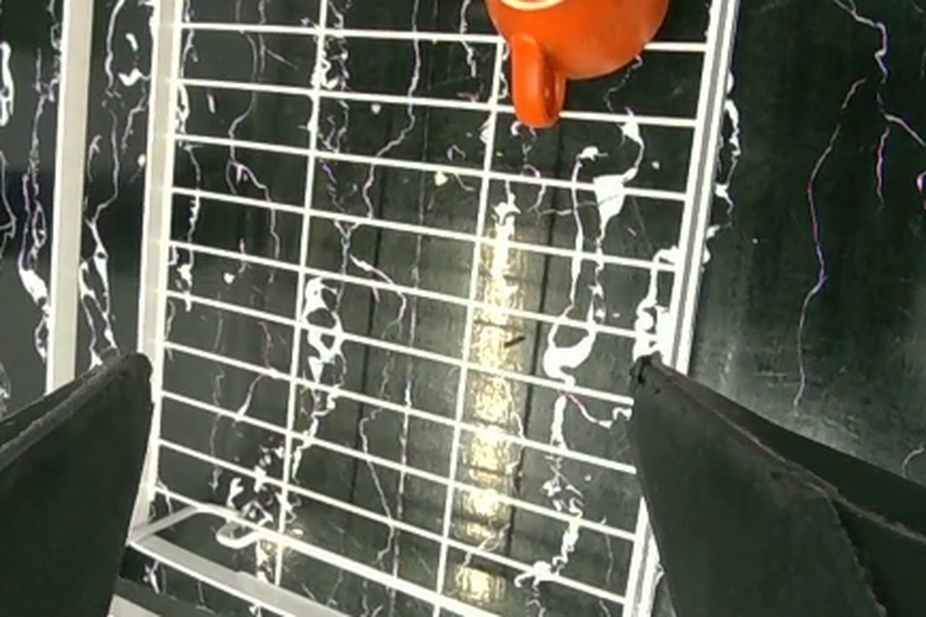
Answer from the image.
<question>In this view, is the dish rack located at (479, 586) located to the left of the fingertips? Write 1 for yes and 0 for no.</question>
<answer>0</answer>
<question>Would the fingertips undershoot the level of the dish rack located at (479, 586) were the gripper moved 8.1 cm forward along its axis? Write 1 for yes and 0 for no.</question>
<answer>0</answer>
